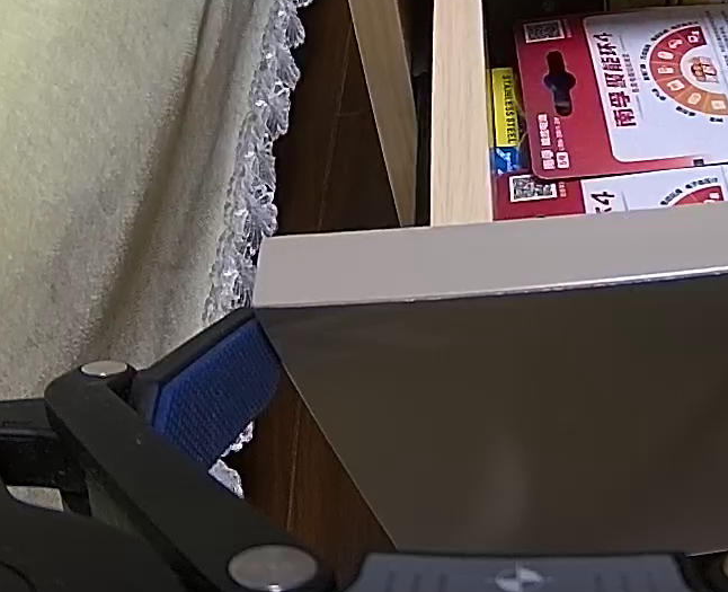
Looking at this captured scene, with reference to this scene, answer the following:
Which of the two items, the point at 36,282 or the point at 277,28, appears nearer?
the point at 36,282

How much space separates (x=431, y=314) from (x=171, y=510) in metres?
0.07

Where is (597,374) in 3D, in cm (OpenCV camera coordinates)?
(4.1, 1.5, 14.5)

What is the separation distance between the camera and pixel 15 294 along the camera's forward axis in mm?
333

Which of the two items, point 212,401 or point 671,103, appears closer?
point 212,401

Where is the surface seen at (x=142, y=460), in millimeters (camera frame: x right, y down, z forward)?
(-24, 18, 86)

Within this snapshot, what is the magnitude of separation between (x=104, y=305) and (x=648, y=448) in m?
0.30

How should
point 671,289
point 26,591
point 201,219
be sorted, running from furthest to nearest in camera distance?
1. point 201,219
2. point 671,289
3. point 26,591

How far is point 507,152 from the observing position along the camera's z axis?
26.3cm

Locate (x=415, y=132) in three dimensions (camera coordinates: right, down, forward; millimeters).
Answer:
(18, -58, 299)

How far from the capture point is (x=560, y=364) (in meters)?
0.14

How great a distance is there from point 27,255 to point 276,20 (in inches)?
16.04

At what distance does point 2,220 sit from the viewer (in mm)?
332

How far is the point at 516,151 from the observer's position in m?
0.26

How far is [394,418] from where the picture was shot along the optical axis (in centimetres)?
16.2

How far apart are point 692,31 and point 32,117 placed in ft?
0.92

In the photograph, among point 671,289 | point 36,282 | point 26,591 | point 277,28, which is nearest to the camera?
point 26,591

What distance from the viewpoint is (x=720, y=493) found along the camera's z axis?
0.17 m

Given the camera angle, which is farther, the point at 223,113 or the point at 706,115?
the point at 223,113

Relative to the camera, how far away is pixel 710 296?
128 millimetres

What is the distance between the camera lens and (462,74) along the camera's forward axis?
0.786 ft

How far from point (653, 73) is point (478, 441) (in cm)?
16.0

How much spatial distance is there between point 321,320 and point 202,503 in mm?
66
